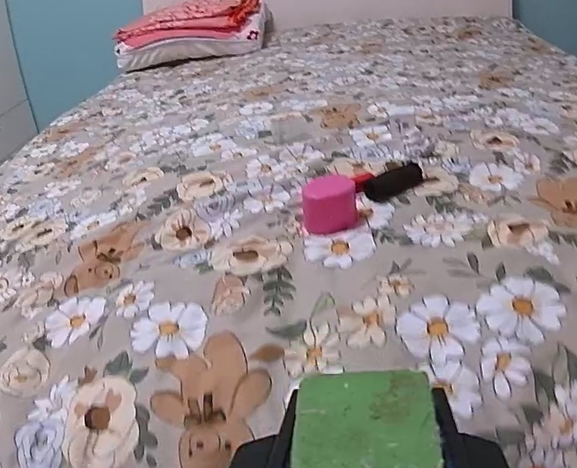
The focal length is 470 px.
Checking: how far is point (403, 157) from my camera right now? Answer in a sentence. Its depth is about 69.4 cm.
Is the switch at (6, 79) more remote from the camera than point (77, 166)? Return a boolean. I can't spot any switch.
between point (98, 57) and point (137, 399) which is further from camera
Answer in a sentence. That would be point (98, 57).
